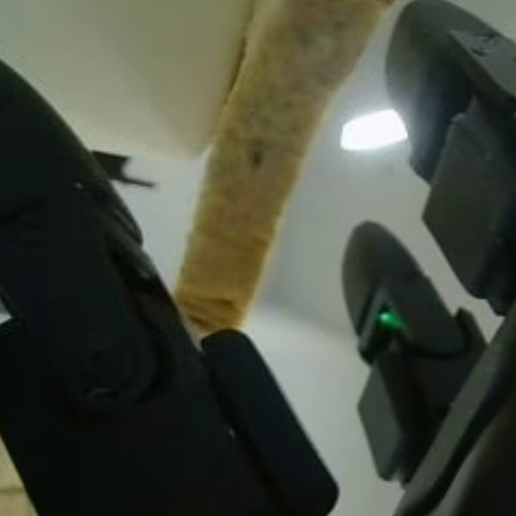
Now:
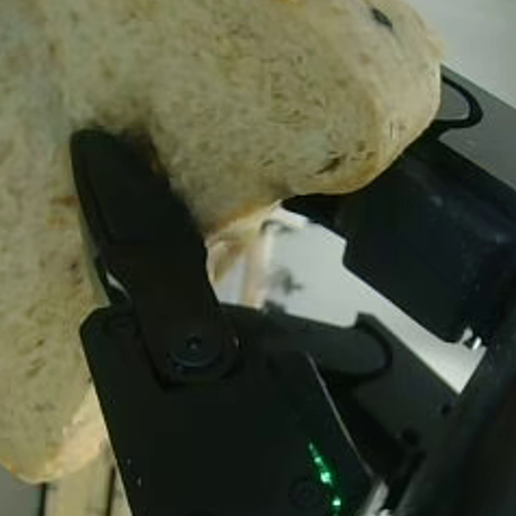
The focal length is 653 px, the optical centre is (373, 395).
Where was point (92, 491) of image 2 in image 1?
out of view
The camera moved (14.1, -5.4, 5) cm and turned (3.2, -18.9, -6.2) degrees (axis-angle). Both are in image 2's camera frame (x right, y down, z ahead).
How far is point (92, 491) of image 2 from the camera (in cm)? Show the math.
Same point in image 1: out of view, so can't triangulate
Depth ≈ 227.1 cm
